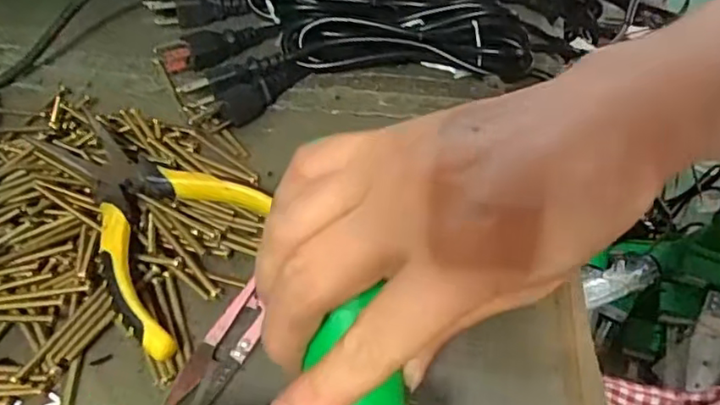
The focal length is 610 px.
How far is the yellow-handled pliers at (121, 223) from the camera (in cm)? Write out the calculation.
Edges: (87, 114), (162, 361)
Actual size across the view: about 12.8 cm
Size in the image = sqrt((162 - 87)^2 + (361 - 114)^2) = 258 px
Distance = focal length * actual size / size in the image = 610 * 12.8 / 258 = 30.3 cm
